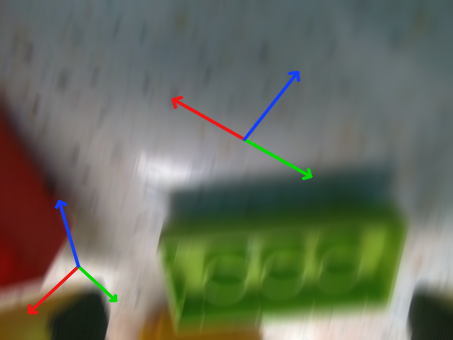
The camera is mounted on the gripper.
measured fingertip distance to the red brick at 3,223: 6 centimetres.
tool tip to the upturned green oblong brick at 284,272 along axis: 1 centimetre.
